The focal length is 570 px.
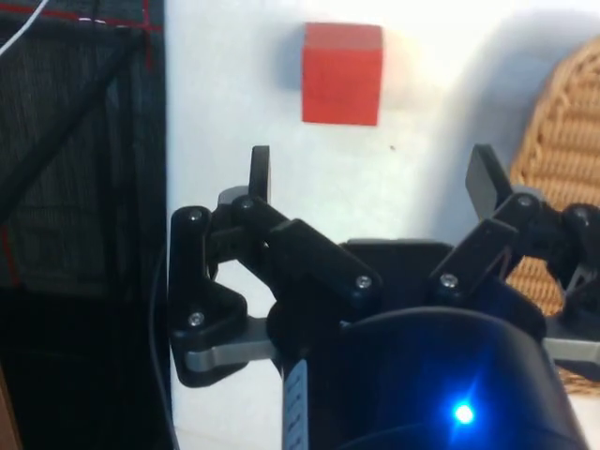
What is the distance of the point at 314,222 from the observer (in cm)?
47.3

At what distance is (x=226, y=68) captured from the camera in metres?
0.397

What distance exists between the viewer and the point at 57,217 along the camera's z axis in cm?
144.9

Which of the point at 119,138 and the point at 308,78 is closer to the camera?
the point at 308,78

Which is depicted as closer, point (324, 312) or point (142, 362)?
point (324, 312)

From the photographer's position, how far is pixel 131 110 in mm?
1273

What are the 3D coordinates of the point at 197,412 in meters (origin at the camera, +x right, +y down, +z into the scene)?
(-0.115, 0.194, 0.629)

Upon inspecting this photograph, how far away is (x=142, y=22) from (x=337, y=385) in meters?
1.205

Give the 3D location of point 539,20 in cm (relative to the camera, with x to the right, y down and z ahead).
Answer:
(15.4, -14.0, 37.3)

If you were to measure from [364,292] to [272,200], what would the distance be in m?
0.330

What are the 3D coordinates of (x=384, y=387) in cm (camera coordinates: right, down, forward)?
(1.6, 2.9, 10.8)

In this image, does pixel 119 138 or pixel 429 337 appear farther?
pixel 119 138

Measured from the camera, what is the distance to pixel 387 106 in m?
0.410

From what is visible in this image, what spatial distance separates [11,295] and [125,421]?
53.2cm

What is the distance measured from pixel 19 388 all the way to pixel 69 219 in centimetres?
42.6

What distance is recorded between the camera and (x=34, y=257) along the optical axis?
1527mm

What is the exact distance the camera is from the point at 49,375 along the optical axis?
4.681ft

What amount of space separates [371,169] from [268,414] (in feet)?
1.066

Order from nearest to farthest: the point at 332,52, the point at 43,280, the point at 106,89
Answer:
the point at 332,52, the point at 106,89, the point at 43,280

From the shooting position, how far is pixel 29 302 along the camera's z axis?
5.205ft

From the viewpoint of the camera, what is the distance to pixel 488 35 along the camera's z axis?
37.9 cm

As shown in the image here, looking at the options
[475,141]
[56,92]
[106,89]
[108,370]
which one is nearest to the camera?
[475,141]
